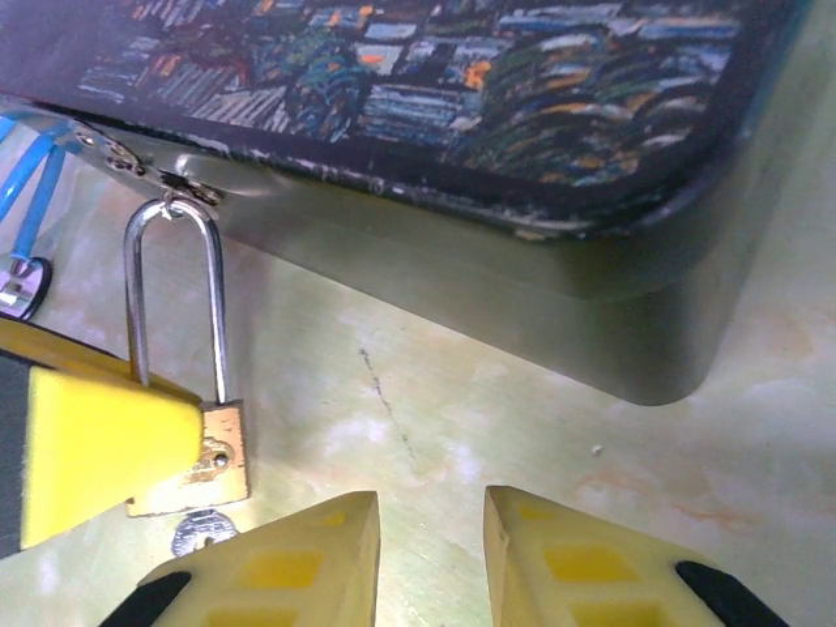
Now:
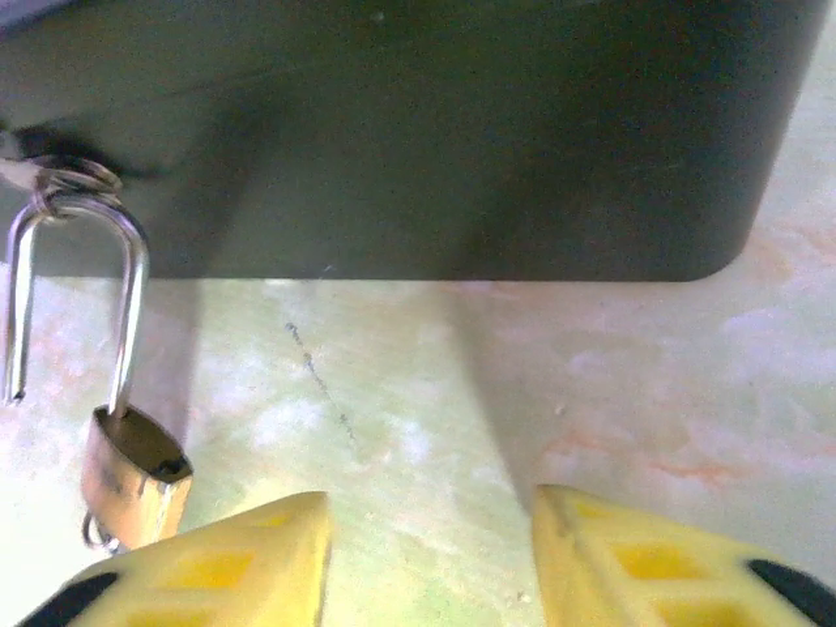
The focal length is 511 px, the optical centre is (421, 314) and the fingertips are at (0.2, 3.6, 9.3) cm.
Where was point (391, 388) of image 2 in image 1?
[448, 416]
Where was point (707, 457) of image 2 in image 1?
[724, 506]
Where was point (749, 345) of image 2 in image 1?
[769, 411]
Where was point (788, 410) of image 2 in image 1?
[799, 472]
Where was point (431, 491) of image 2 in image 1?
[478, 509]
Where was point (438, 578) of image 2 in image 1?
[480, 584]
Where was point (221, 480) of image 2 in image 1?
[294, 481]
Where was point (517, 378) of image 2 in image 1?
[561, 418]
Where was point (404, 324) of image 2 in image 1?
[462, 360]
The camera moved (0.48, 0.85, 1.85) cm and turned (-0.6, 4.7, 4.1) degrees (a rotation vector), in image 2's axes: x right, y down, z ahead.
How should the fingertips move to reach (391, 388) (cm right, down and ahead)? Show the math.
Same point in image 1: (448, 416)
Lens distortion: small
With the camera's turn undone = (448, 416) rotated by (0.6, -4.7, -4.1) degrees = (413, 410)
Parallax in x = 413 - 391 = 22 px
Pixels from centre = 413 - 421 = -8 px
Depth = (focal length * move right - pixels from centre * move ahead) / parallax = (511 * 0.48 - (-8) * 1.85) / 22 = (245.28 - (-14.8)) / 22 = 260.08 / 22 = 11.8 cm
Right of the camera = (x - centre x) * depth / focal length = (391 - 421) * 11.8 / 511 = -0.7 cm
Down from the camera = (y - centre y) * depth / focal length = (388 - 314) * 11.8 / 511 = 1.7 cm
Offset = (right, down, depth) - fingertips = (-0.7, 1.7, 11.8) - (0.2, 3.6, 9.3) = (-0.9, -1.9, 2.5) cm
Between the fingers? no
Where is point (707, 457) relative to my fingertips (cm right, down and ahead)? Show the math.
Same point in image 1: (724, 506)
Lens distortion: small
With the camera's turn undone = (724, 506) rotated by (0.6, -4.7, -4.1) degrees = (681, 472)
Parallax in x = 681 - 707 = -26 px
Pixels from centre = 681 - 421 = 260 px
Depth = (focal length * move right - pixels from centre * move ahead) / parallax = (511 * 0.48 - 260 * 1.85) / (-26) = (245.28 - 481) / (-26) = -235.72 / (-26) = 9.1 cm
Right of the camera = (x - centre x) * depth / focal length = (707 - 421) * 9.1 / 511 = 5.1 cm
Down from the camera = (y - centre y) * depth / focal length = (457 - 314) * 9.1 / 511 = 2.5 cm
Offset = (right, down, depth) - fingertips = (5.1, 2.5, 9.1) - (0.2, 3.6, 9.3) = (4.9, -1.1, -0.2) cm
Between the fingers? maybe
